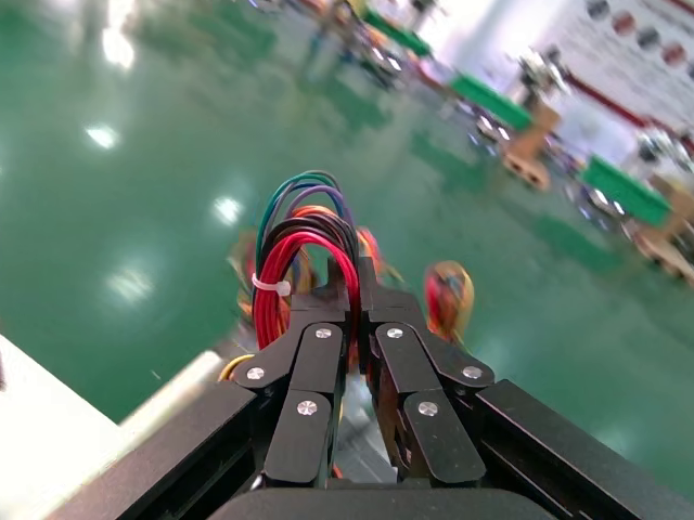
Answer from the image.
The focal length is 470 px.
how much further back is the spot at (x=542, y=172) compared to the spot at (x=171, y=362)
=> Approximately 3.47 meters.
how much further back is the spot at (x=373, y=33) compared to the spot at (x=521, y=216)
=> Approximately 1.49 meters.
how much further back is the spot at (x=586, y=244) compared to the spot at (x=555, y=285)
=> Approximately 0.82 meters.
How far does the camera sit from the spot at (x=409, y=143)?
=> Approximately 4.05 meters.
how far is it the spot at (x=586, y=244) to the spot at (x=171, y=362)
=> Approximately 3.67 meters.
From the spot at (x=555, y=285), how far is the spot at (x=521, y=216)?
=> Approximately 0.85 meters.
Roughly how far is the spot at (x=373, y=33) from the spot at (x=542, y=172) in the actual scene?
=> Approximately 2.43 meters.
